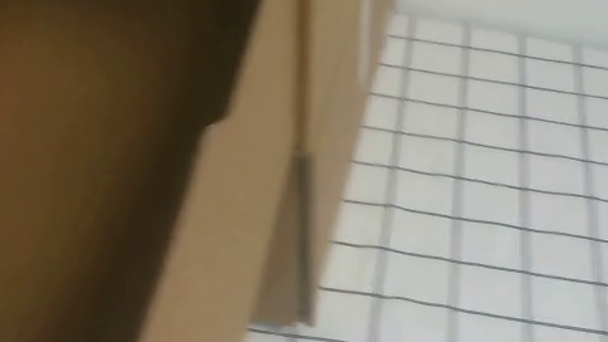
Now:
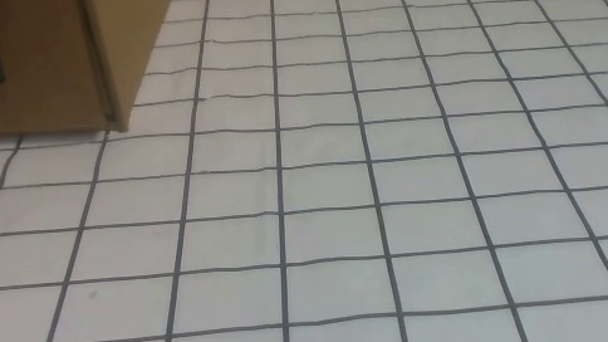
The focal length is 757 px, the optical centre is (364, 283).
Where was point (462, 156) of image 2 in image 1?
out of view
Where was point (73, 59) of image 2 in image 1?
[286, 284]
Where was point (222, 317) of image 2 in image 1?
out of view
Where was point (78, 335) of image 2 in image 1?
out of view
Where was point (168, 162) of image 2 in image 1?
out of view
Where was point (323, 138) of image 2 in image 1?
out of view
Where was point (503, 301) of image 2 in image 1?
out of view
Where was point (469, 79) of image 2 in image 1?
out of view
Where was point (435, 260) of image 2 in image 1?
out of view
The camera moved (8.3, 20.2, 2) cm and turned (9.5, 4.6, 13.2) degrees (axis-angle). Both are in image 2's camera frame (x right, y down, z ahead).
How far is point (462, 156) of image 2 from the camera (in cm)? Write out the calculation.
Match in image 1: out of view, so can't triangulate
Depth ≈ 41.0 cm
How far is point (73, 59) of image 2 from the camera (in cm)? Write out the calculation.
Match in image 1: (286, 284)
Lens distortion: small
With the camera's turn undone = (286, 284) rotated by (-9.5, -4.6, -13.2) degrees = (240, 436)
Parallax in y = 436 − 59 = 377 px
Pixels from centre = 436 − 283 = 153 px
Depth = (focal length × move down − pixels from centre × move ahead) ÷ parallax = (757 × 20.2 − 153 × 2) ÷ 377 = (15291.4 − 306) ÷ 377 = 14985.4 ÷ 377 = 39.7 cm
